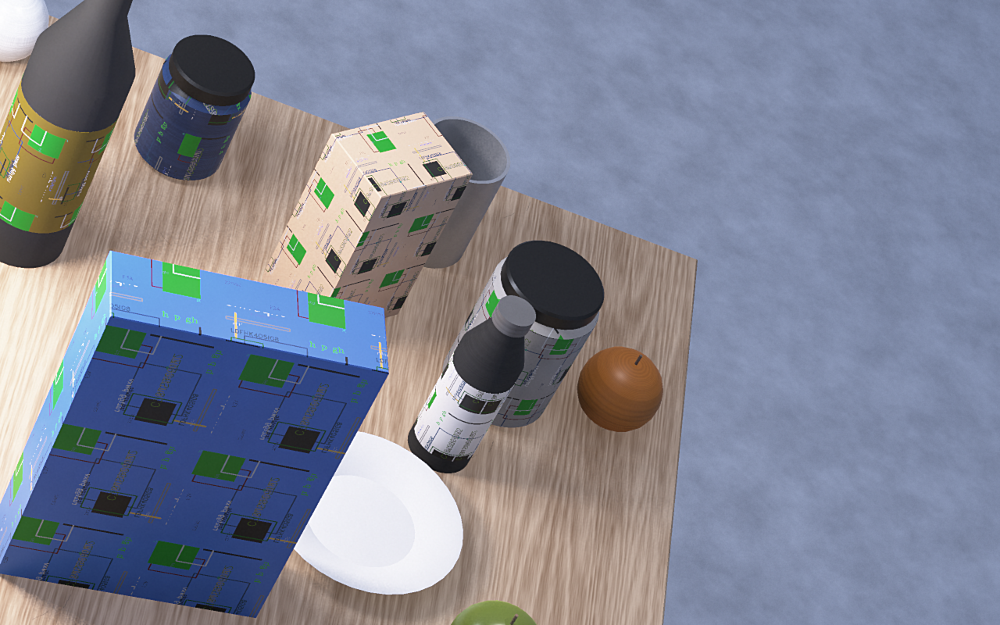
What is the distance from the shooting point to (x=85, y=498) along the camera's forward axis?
214.2cm

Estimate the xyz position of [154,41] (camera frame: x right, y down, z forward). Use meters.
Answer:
(-0.391, -0.306, 3.580)

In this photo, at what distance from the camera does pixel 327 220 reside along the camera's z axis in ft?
7.896

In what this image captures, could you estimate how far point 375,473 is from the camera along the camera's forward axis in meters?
2.385

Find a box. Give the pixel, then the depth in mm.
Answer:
(189,435), 2103 mm

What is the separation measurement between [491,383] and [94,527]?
1.119 feet

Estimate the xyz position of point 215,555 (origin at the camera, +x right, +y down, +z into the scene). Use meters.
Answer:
(-0.198, 0.169, 2.199)

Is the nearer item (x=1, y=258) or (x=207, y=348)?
(x=207, y=348)

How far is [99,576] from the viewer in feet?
7.236

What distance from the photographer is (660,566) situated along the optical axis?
2.443 m

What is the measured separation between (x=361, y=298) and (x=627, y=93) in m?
1.435

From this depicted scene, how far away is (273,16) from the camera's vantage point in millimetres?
3689

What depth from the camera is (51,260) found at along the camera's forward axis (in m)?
2.411

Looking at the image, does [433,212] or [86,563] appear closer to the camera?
[86,563]

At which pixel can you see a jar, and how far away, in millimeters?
[194,108], 2466 millimeters

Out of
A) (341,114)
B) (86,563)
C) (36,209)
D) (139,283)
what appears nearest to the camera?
(139,283)

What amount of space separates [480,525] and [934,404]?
1.378m

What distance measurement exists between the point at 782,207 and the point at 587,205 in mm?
275

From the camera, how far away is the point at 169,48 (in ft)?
11.755
